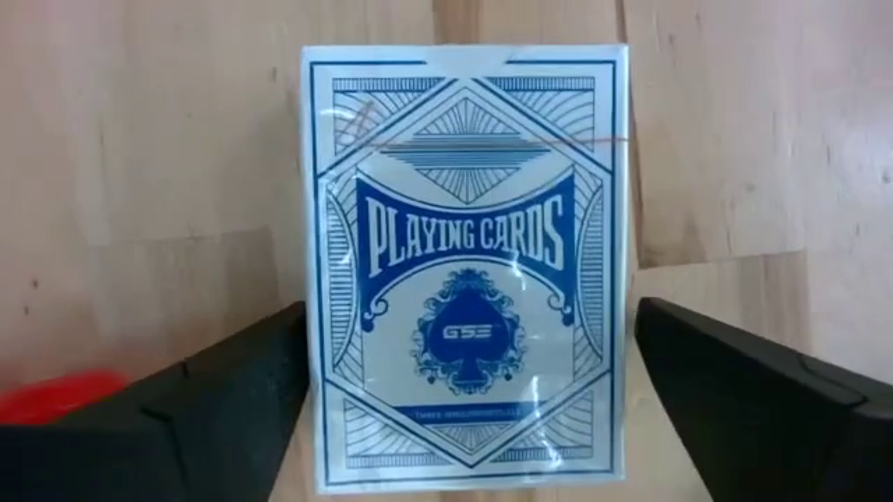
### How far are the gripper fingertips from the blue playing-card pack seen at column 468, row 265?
3.0 cm.

